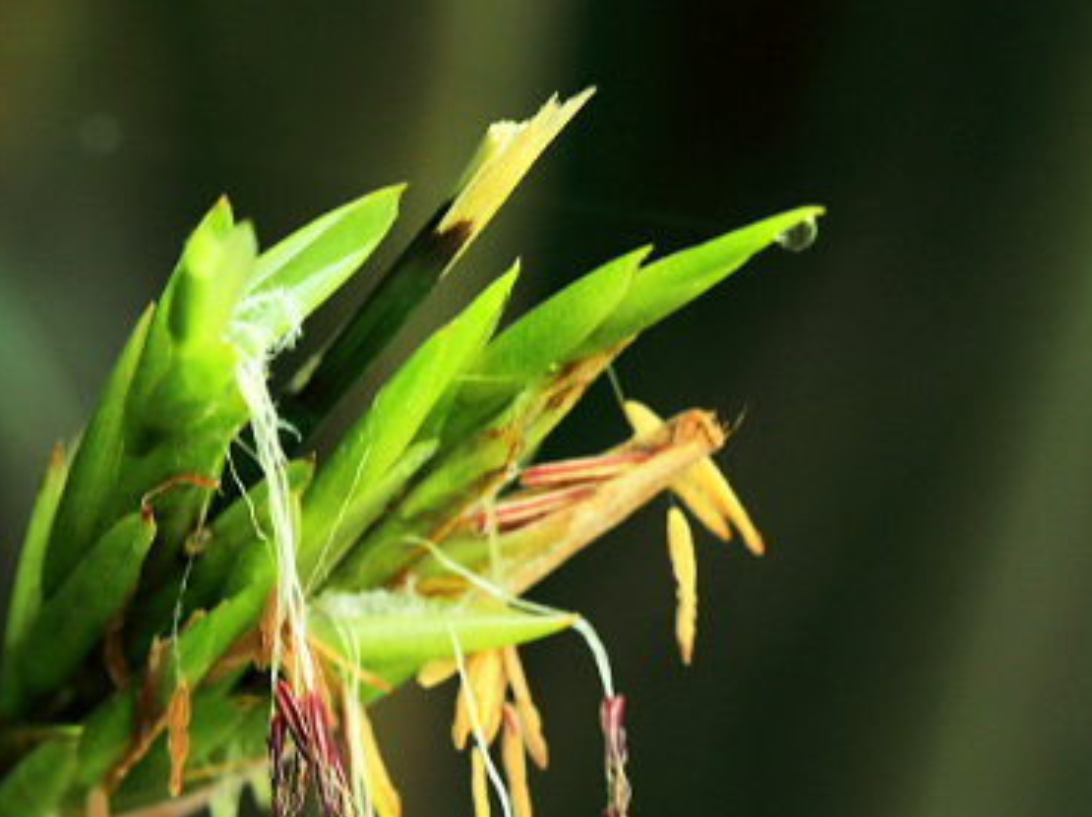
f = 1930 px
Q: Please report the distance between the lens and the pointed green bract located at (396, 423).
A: Roughly 2.3 inches.
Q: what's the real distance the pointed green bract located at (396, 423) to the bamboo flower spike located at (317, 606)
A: Roughly 0.3 inches.
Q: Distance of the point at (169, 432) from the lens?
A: Roughly 2.4 inches.
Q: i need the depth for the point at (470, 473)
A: Roughly 2.4 inches.
